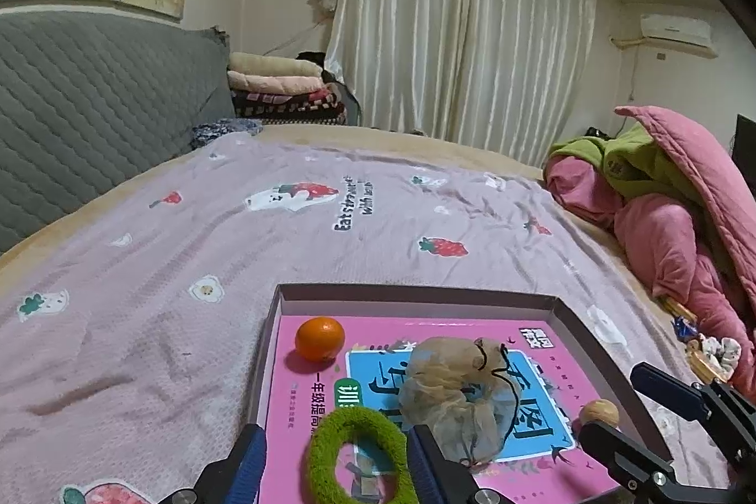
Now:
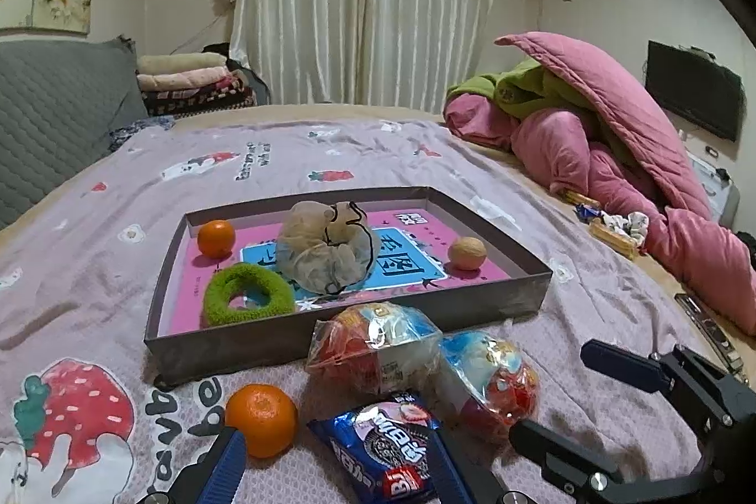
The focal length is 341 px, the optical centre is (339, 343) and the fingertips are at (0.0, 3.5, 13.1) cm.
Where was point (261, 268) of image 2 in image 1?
[379, 406]
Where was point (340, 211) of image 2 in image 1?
[488, 357]
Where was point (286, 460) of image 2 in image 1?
out of view
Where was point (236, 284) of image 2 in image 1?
[349, 433]
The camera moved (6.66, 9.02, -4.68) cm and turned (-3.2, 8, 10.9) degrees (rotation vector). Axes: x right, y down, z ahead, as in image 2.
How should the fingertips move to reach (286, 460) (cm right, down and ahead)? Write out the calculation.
Match in image 1: out of view, so can't triangulate
Depth by eye ≈ 17.1 cm
Right of the camera ≈ -2.8 cm
Down from the camera ≈ 6.2 cm
Offset = (right, down, depth) - fingertips = (-2.8, 6.2, 17.1) - (0.0, 3.5, 13.1) = (-2.8, 2.7, 4.0) cm
Between the fingers? no
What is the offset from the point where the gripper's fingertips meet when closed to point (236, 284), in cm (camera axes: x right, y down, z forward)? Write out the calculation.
Match in image 1: (349, 433)
Lens distortion: small
Corrected for the turn = (349, 433) rotated by (3.2, -8, -10.9) degrees = (317, 414)
Shift in y = 414 - 284 = 130 px
Pixels from centre = 414 - 343 = 71 px
Depth = (focal length · move down - pixels from centre · move ahead) / shift = (341 · 9.02 - 71 · (-4.68)) / 130 = (3075.82 - (-332.28)) / 130 = 3408.1 / 130 = 26.2 cm
Right of the camera ≈ -8.3 cm
Down from the camera ≈ -4.8 cm
Offset = (right, down, depth) - fingertips = (-8.3, -4.8, 26.2) - (0.0, 3.5, 13.1) = (-8.3, -8.3, 13.1) cm
Between the fingers? no
